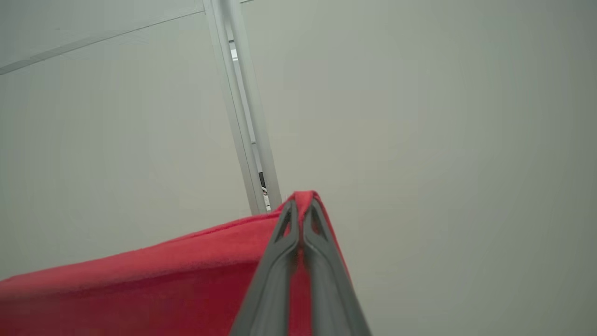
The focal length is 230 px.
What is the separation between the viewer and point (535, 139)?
1.518 feet

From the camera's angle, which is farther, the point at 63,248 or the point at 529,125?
the point at 63,248

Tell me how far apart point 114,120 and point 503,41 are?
0.860 meters

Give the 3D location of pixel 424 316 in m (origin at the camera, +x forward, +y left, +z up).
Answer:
(0.530, -0.297, -0.308)

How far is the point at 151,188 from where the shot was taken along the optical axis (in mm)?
556

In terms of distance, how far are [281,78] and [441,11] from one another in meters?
0.340

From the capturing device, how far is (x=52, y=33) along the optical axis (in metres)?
0.521

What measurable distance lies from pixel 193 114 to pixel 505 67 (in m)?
0.661

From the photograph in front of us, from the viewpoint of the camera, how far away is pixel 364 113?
49.4 centimetres

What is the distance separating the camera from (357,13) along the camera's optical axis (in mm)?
454

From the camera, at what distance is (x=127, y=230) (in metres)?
0.576

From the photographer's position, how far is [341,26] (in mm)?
462

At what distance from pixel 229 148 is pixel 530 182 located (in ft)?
2.162

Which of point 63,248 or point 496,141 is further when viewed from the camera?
point 63,248

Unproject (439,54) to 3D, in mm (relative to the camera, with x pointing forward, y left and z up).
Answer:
(452, -283, 260)

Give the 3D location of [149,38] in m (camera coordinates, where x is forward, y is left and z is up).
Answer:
(0.504, 0.331, 0.329)

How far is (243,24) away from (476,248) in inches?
27.46

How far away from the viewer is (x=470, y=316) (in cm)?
51.5

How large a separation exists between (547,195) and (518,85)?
0.243 metres

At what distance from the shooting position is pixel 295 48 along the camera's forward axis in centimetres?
47.9
